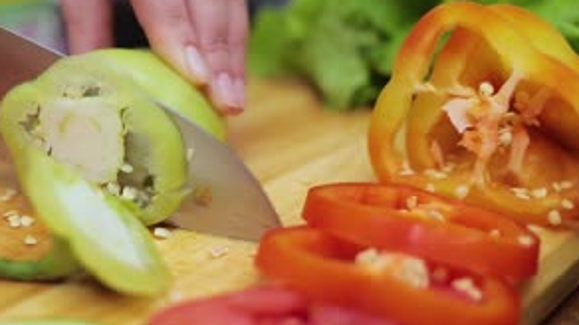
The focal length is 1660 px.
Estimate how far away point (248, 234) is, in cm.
54.4
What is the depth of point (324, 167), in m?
0.622
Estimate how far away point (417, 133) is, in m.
0.586
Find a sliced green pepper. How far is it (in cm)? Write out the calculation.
Position in the image: (104, 133)
Edge pixels: (26, 90), (187, 191)
Apparent span = √((187 - 26)² + (191 - 90)²) = 190 px
Real span ≈ 6.3 cm
Distance = focal length × real span / apparent span = 1660 × 6.3 / 190 = 55.0 cm
